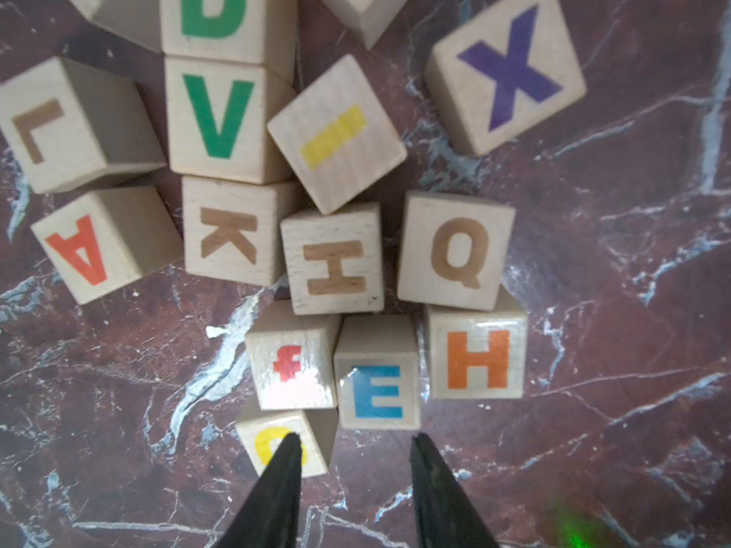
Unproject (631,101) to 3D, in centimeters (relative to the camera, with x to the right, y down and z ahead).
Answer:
(8.7, -5.3, 10.6)

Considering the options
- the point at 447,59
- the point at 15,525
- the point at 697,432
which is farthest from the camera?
the point at 15,525

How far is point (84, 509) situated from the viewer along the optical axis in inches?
7.43

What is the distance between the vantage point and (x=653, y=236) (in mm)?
118

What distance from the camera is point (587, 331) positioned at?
131 mm

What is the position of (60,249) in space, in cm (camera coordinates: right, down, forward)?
(-10.5, -0.8, 10.5)

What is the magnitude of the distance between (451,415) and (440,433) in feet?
0.035

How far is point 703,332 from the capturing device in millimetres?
127

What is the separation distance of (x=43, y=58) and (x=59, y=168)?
56 mm

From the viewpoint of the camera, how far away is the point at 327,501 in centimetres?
17.0

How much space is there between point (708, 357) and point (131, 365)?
0.826 ft

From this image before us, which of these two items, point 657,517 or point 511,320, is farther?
point 657,517

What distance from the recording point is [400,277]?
9.9cm

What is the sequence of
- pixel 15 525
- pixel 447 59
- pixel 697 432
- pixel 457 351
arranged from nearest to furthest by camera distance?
1. pixel 447 59
2. pixel 457 351
3. pixel 697 432
4. pixel 15 525

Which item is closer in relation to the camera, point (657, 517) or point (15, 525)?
point (657, 517)

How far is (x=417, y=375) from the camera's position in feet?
0.358

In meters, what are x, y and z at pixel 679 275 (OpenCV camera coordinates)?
(0.116, 0.000, 0.122)

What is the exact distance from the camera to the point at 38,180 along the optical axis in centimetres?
9.9

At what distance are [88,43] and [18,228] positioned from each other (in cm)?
8.5

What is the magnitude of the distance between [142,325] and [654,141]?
0.216m

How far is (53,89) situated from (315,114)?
3.12 inches

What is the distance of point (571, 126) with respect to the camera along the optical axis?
11.0 cm

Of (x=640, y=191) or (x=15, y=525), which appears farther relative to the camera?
(x=15, y=525)
